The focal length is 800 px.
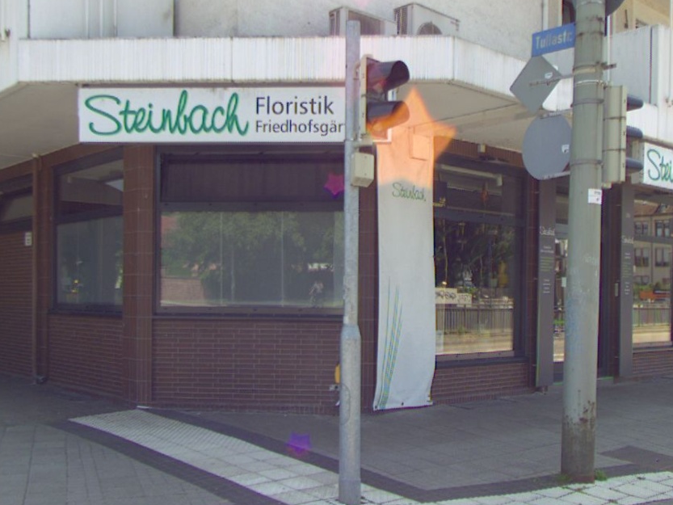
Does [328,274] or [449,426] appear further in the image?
[328,274]

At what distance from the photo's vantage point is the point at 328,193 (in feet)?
33.8

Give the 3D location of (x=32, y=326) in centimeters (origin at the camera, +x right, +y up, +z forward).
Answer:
(-442, -104, 1149)

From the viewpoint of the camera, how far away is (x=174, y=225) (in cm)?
961

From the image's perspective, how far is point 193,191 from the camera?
411 inches

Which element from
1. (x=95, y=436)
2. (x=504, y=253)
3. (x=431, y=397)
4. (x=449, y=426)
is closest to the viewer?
(x=95, y=436)

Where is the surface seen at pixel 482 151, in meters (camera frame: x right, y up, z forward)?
(1.91, 1.27, 10.70)

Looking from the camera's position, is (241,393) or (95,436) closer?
(95,436)

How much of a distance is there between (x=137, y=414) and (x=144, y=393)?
52 cm

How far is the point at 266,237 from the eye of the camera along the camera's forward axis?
966cm

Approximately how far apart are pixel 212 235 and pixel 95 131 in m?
2.38

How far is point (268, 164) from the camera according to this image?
10260 mm

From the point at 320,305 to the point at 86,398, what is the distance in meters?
3.24

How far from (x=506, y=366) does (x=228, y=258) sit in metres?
4.16

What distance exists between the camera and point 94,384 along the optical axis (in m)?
10.4

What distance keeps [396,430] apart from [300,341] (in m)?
1.66

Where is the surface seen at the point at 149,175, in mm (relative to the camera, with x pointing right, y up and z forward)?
(-2540, 995, 10914)

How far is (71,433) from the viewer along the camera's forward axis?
25.5 ft

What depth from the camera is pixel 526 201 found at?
1146 cm

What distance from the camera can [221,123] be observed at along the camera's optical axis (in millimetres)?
7676

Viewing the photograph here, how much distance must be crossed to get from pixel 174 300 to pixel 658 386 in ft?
24.9

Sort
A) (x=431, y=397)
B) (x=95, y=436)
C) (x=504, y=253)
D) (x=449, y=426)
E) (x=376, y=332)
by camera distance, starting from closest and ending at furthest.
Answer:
(x=95, y=436) < (x=449, y=426) < (x=376, y=332) < (x=431, y=397) < (x=504, y=253)

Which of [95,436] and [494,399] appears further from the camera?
[494,399]
